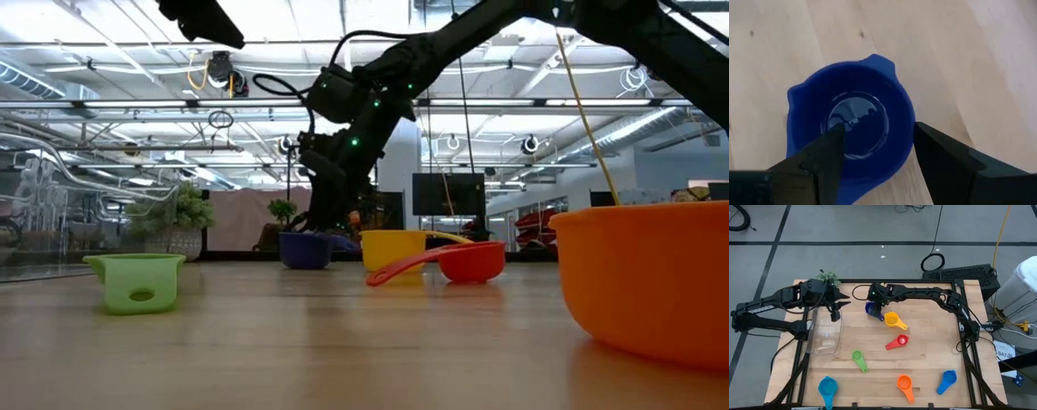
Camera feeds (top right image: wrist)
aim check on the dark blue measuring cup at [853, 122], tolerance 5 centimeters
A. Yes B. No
A
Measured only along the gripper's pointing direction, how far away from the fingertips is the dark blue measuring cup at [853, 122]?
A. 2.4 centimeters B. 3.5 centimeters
B
